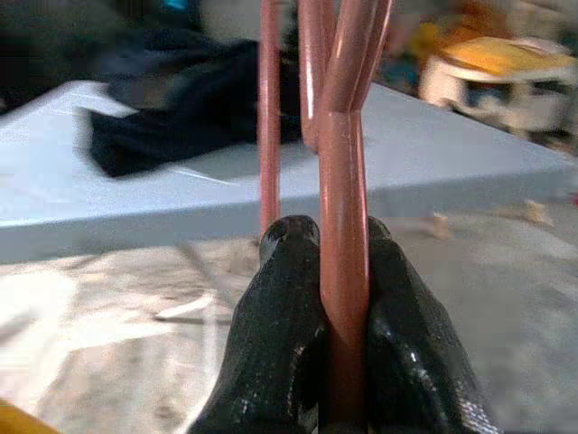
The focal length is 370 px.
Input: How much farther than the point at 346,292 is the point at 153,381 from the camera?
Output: 94.7 centimeters
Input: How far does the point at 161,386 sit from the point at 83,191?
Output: 82.8 centimeters
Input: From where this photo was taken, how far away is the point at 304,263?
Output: 6.8 centimeters
